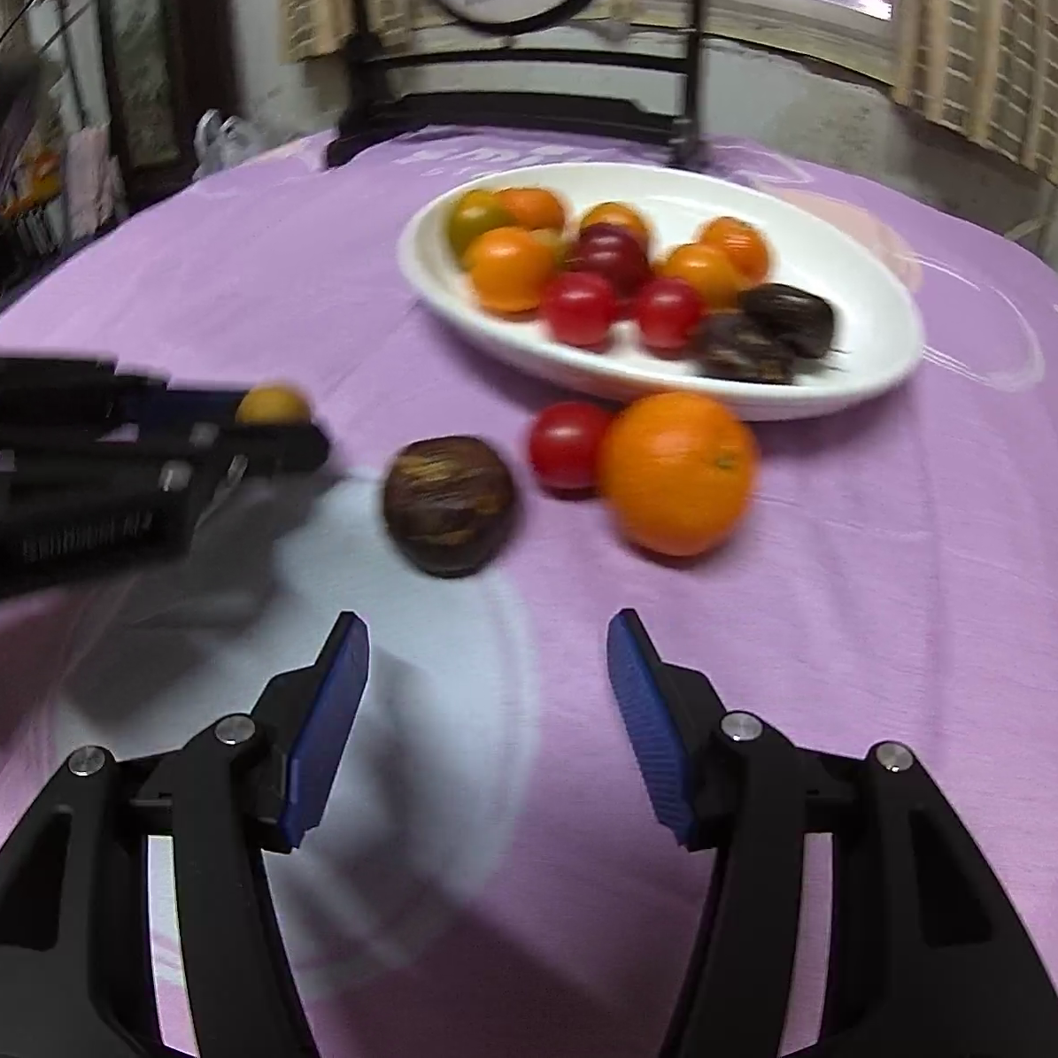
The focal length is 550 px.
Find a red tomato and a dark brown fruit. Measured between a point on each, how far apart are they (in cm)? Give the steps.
Red tomato: pixel (565, 440), depth ≈ 16.0 cm
Dark brown fruit: pixel (451, 500), depth ≈ 14.3 cm
Gap in the image plane ≈ 3.7 cm
Depth gap = 16.0 - 14.3 = 1.7 cm
Straight-line distance = sqrt(gap in the image plane^2 + depth gap^2) = sqrt(3.7^2 + 1.7^2) = 4.1 cm
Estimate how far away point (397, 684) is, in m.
0.134
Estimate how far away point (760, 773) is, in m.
0.064
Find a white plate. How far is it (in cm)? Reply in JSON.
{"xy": [879, 324], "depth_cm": 20.8}
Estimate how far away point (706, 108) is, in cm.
78.9
